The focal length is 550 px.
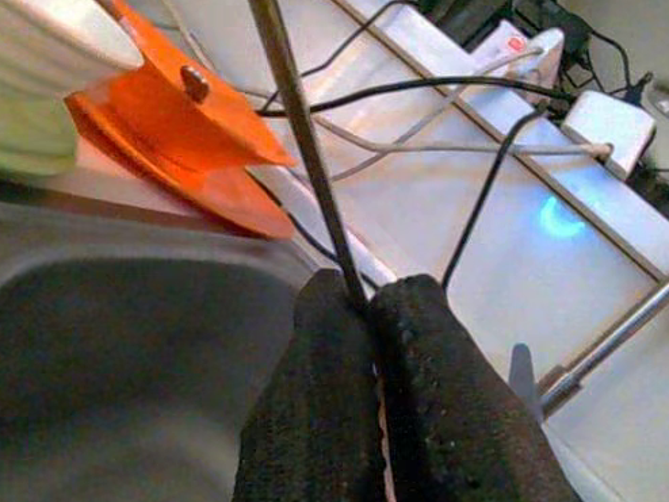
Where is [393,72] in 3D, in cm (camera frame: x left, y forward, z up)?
(-5.9, 55.2, 18.1)

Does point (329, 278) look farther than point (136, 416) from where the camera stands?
No

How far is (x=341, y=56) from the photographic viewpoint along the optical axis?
56.8 cm

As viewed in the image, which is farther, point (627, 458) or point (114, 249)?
point (627, 458)

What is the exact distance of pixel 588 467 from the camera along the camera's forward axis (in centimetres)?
49.6

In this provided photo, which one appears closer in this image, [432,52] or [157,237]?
[157,237]

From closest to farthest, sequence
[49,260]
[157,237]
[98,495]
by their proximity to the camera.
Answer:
[49,260]
[157,237]
[98,495]

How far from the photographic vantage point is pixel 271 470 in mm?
59

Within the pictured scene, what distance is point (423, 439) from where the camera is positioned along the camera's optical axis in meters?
0.064

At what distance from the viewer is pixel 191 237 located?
0.344 meters

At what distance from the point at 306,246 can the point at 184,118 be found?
0.644 ft

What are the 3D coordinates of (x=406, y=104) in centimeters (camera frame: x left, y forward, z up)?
(-7.2, 54.1, 14.5)

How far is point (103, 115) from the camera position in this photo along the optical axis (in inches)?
14.84

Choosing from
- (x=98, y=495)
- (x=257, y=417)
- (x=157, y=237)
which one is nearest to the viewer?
(x=257, y=417)

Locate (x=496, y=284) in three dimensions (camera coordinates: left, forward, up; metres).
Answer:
(-0.155, 0.522, -0.033)

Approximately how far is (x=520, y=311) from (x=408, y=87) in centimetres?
23.3

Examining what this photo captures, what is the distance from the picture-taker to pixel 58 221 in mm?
241

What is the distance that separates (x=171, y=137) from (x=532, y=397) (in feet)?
1.103

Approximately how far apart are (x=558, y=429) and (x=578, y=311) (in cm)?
11.2

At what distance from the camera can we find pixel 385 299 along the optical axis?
0.287 feet

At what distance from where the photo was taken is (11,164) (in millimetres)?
208

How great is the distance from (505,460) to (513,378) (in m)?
0.393

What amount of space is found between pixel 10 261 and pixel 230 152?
224mm
